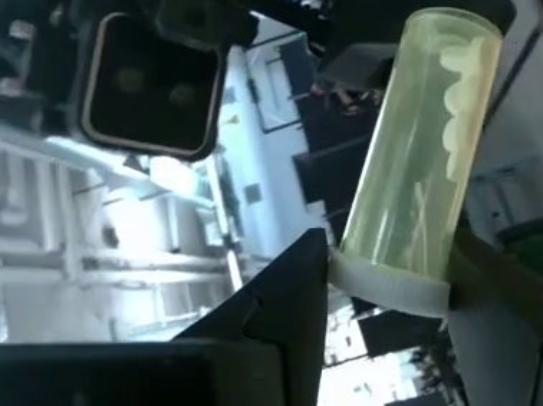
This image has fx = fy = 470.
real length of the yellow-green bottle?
~0.065m
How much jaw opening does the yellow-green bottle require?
~0.022m
